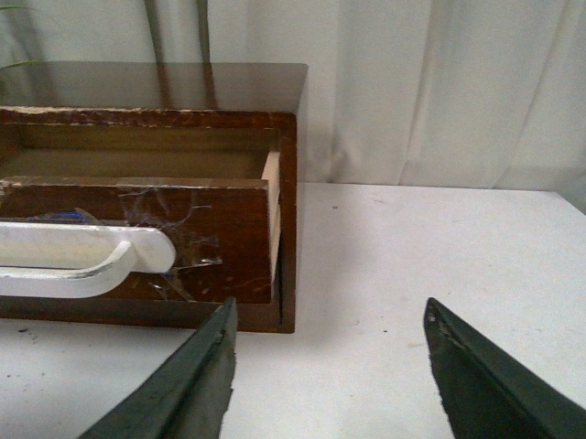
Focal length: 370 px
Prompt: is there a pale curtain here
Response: yes

